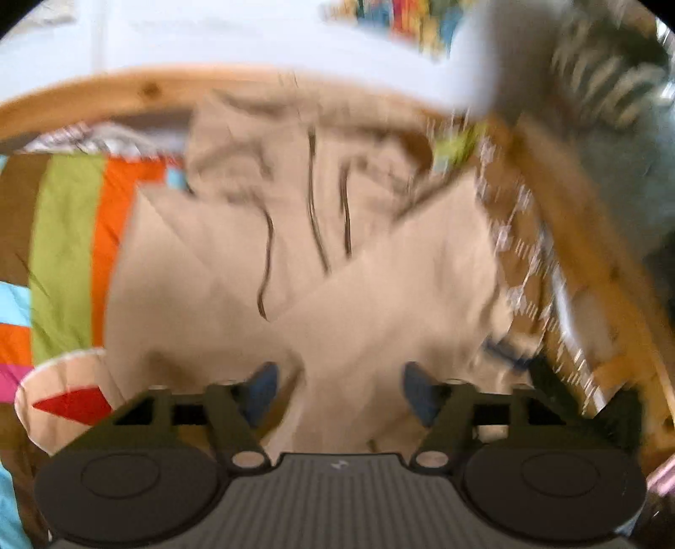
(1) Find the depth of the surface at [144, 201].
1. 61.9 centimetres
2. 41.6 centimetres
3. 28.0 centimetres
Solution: 3
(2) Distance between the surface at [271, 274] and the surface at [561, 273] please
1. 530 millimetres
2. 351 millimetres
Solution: 1
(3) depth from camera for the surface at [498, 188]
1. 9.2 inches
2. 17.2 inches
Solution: 2
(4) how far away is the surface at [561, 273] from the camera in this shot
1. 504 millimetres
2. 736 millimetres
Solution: 1
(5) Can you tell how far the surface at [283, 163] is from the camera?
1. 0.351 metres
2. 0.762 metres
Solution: 1
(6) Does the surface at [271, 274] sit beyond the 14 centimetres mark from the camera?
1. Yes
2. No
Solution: 1
